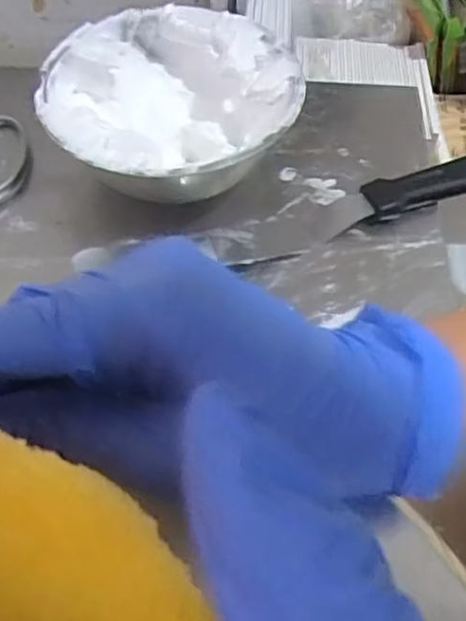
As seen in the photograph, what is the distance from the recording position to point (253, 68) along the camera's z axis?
0.432 meters

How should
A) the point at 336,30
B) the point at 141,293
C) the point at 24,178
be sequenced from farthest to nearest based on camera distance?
the point at 336,30
the point at 24,178
the point at 141,293

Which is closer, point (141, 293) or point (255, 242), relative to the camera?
point (141, 293)

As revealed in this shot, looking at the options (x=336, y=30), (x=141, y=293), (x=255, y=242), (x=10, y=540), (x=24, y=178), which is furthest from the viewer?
(x=336, y=30)

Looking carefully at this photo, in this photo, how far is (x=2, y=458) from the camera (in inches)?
3.86

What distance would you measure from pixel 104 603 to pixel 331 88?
1.608 ft

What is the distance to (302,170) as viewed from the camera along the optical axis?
468 millimetres

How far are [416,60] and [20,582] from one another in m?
0.688

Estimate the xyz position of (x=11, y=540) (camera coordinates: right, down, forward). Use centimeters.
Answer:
(-3.0, 3.1, 9.2)

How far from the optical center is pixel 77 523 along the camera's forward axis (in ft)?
0.302

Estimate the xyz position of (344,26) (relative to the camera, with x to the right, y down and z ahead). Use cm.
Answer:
(12.4, -31.5, 70.8)

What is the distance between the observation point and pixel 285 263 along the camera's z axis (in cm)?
41.9

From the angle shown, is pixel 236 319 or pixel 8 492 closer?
pixel 8 492

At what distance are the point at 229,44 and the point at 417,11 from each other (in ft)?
1.113

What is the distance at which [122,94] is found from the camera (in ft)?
1.494

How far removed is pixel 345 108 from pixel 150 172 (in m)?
0.201

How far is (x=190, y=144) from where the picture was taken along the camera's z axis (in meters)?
0.462

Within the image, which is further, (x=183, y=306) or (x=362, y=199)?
(x=362, y=199)

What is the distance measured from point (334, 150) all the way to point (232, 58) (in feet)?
0.333

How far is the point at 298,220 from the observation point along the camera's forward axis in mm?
441

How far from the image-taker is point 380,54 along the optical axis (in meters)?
0.684

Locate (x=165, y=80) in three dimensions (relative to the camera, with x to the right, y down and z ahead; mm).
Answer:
(-51, -172, 482)

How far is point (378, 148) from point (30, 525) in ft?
1.439
